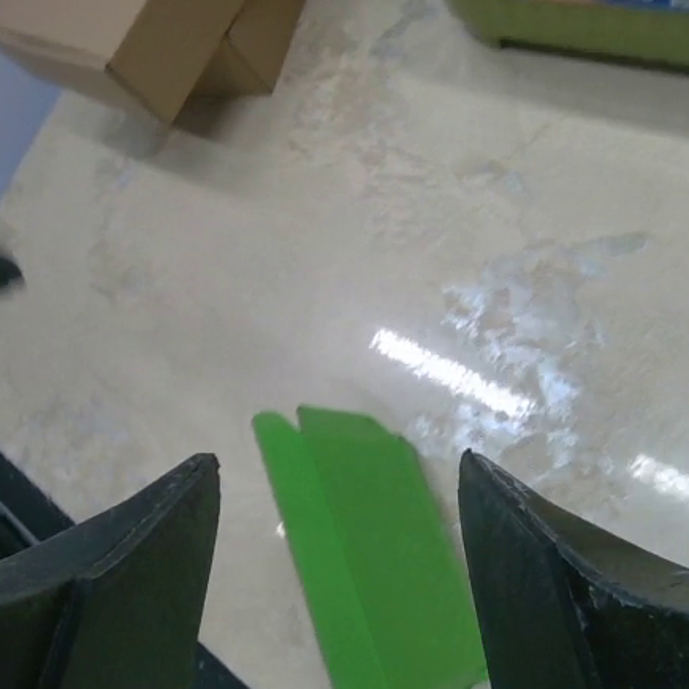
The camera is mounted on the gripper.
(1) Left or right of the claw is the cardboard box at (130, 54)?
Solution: left
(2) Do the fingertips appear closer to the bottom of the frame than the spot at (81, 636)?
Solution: no
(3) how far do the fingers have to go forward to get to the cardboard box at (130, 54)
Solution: 330 mm
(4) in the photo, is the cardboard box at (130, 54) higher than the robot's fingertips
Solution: yes
